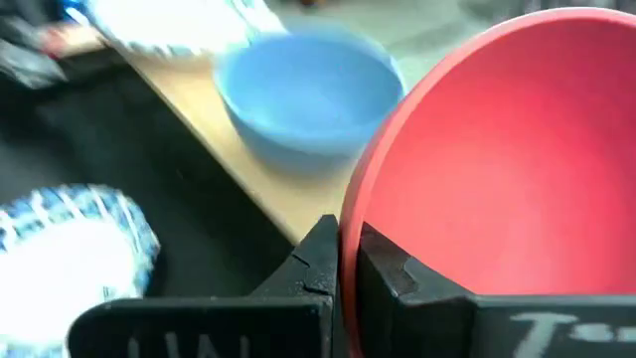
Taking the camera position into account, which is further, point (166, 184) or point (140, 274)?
point (166, 184)

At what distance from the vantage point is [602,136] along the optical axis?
0.133 metres

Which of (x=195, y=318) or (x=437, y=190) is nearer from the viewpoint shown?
(x=195, y=318)

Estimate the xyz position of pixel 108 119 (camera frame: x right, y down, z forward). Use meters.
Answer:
(-0.312, -0.089, 0.480)

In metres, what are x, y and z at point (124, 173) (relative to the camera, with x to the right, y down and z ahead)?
(-0.256, -0.007, 0.427)

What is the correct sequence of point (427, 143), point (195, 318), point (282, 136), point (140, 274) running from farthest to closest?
1. point (140, 274)
2. point (282, 136)
3. point (427, 143)
4. point (195, 318)

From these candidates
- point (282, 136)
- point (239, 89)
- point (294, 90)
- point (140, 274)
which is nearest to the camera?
point (282, 136)

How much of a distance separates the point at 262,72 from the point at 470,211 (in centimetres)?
20.3

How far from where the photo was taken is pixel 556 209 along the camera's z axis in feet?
0.461

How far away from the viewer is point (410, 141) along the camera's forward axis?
0.376 ft

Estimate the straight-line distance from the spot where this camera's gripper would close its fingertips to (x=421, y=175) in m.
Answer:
0.038

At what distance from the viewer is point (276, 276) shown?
0.065m

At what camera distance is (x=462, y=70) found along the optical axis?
10.8cm

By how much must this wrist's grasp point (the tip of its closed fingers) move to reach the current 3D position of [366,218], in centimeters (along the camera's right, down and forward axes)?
(0.6, -0.5, 0.3)

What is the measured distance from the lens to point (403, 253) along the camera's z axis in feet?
0.251

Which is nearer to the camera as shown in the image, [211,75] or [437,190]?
[437,190]

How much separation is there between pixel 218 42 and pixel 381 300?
0.330 m

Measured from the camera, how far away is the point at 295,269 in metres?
0.068

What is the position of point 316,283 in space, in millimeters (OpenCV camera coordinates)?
(0, 20, 62)

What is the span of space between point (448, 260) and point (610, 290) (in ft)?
0.245

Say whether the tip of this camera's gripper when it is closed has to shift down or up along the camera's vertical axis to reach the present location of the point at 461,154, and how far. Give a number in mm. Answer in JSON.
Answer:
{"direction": "up", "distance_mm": 28}

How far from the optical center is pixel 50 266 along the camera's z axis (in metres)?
0.333

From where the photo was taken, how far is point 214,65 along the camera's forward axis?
1.164 feet

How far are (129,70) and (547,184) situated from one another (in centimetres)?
62.6

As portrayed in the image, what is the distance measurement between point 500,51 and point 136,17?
0.396 meters

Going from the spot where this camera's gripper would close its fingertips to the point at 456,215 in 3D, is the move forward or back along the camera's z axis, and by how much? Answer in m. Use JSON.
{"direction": "forward", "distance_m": 0.023}

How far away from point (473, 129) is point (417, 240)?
0.158 ft
